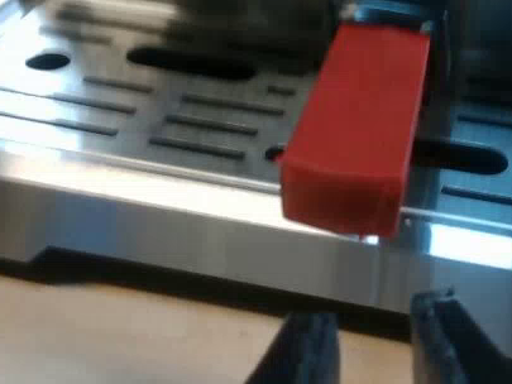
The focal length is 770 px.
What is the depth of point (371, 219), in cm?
13.0
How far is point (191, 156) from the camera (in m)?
0.282
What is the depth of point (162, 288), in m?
0.306
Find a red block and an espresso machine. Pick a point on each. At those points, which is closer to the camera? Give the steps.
Red block: at (347, 153), depth: about 12.9 cm
Espresso machine: at (123, 115), depth: about 29.9 cm
Compare the depths: 12.9 < 29.9
Closer to the camera: red block
